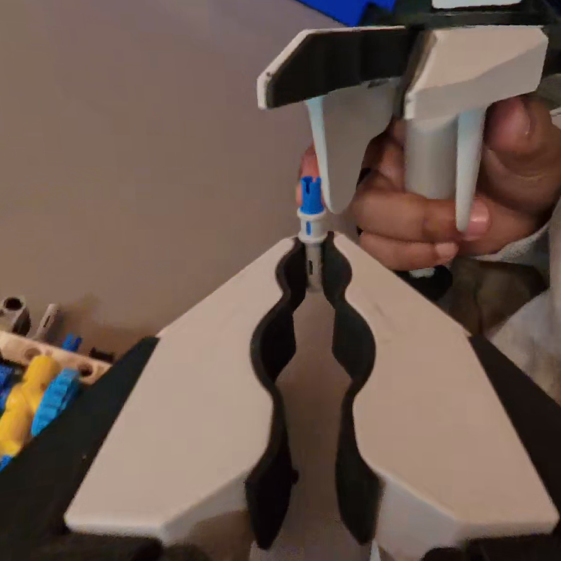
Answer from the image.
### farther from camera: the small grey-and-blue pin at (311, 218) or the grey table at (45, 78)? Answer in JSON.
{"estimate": "grey table"}

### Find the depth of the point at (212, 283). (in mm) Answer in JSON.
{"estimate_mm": 242}

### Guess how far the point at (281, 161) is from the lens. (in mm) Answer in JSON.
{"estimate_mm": 297}

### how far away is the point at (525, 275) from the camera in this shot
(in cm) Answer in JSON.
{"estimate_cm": 28.6}

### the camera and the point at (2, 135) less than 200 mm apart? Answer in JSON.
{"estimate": false}

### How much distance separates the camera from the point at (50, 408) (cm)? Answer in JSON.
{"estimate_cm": 13.7}

